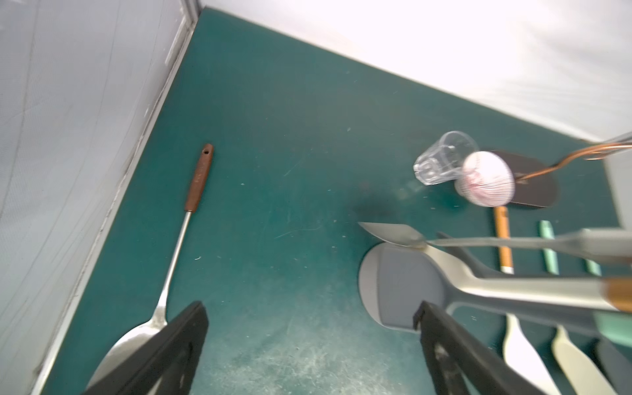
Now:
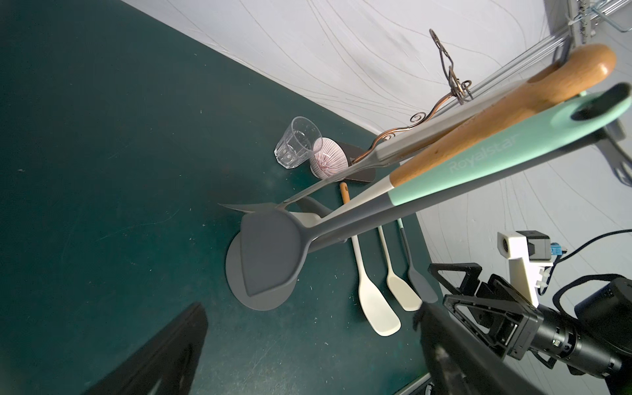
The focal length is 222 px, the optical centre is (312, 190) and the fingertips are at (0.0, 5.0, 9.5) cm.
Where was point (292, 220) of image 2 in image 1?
[436, 270]
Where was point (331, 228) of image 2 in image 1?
[489, 308]
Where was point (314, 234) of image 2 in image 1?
[464, 300]
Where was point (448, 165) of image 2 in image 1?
out of view
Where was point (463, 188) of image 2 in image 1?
out of view
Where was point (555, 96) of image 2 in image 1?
out of view
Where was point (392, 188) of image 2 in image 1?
[607, 306]
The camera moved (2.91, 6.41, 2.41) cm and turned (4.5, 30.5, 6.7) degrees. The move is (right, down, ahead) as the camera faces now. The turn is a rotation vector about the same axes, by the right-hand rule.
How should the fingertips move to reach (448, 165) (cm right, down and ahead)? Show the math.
In image 1: out of view, so can't triangulate
Depth by eye: about 13.8 cm
Right of the camera = (x - centre x) * depth / focal length = (448 - 312) * 13.8 / 222 = 8.5 cm
Down from the camera = (y - centre y) * depth / focal length = (165 - 190) * 13.8 / 222 = -1.6 cm
Offset = (right, down, depth) - fingertips = (8.5, -1.6, 13.8) - (0.0, 5.0, 9.5) = (8.5, -6.6, 4.3) cm
Would the fingertips close on that exact spot? no
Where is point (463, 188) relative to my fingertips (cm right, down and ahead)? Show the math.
In image 1: out of view, so can't triangulate
Depth by eye: about 14.2 cm
Right of the camera = (x - centre x) * depth / focal length = (463 - 312) * 14.2 / 222 = 9.7 cm
Down from the camera = (y - centre y) * depth / focal length = (188 - 190) * 14.2 / 222 = -0.1 cm
Offset = (right, down, depth) - fingertips = (9.7, -0.1, 14.2) - (0.0, 5.0, 9.5) = (9.7, -5.1, 4.7) cm
Would the fingertips close on that exact spot? no
